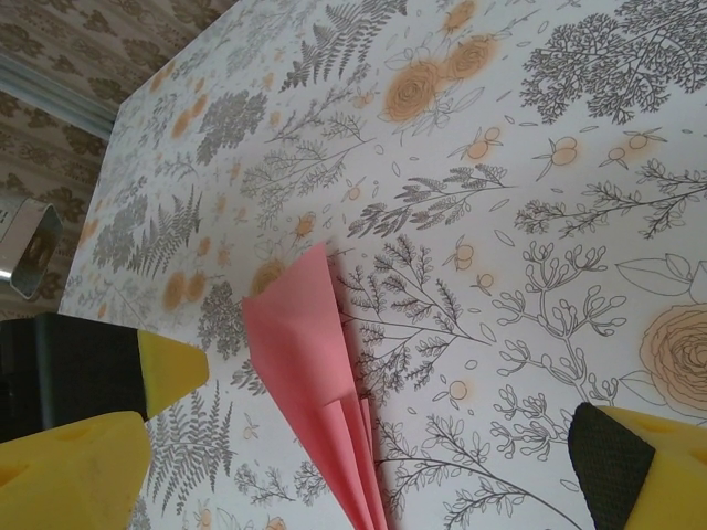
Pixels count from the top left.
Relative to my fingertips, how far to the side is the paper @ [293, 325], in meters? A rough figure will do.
0.04 meters to the left
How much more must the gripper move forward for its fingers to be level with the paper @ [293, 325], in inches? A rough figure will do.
7 inches
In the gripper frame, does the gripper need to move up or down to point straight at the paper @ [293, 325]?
down
